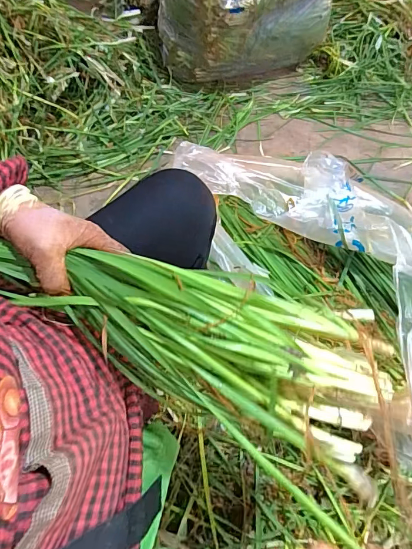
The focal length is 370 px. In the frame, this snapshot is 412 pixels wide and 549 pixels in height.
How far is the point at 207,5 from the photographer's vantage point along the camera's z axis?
88.4cm

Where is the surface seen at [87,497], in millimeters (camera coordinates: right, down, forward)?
(-98, 183, 359)

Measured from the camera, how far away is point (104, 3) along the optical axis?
4.595ft

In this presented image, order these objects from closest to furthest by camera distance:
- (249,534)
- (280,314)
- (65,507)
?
(65,507)
(280,314)
(249,534)

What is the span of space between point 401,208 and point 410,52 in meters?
0.947

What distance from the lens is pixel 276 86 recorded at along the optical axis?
48.43 inches

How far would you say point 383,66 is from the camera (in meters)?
1.215

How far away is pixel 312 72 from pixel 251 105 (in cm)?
31.1

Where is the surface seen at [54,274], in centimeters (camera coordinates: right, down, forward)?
(-14.4, -0.4, 37.3)

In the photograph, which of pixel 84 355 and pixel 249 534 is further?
pixel 249 534

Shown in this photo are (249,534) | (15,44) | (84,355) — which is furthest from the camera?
(15,44)

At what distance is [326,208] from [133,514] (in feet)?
1.674

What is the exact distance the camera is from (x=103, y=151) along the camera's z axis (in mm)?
1078

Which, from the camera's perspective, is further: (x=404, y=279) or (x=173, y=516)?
(x=173, y=516)

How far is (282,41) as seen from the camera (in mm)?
1066

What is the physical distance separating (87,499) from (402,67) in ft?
5.117

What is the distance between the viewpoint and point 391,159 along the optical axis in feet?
3.555

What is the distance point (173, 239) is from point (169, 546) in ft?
1.663

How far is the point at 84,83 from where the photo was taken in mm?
1054

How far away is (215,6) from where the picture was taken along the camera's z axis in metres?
0.880

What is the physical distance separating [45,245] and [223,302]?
0.178 metres

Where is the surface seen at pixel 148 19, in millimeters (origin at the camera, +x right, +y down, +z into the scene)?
(-228, -1005, 1336)
